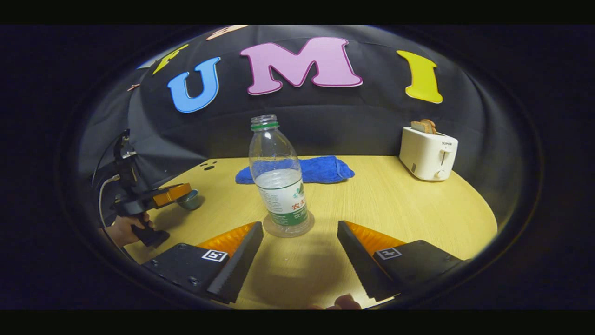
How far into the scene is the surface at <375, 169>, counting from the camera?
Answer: It's 42.4 cm away.
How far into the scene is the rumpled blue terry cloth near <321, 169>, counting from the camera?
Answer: It's 42.2 cm away.
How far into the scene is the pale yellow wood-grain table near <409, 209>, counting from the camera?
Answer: It's 23.1 cm away.
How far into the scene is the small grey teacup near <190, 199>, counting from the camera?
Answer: It's 28.7 cm away.
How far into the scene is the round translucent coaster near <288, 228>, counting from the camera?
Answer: It's 23.0 cm away.
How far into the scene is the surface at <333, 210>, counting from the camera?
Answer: It's 28.5 cm away.
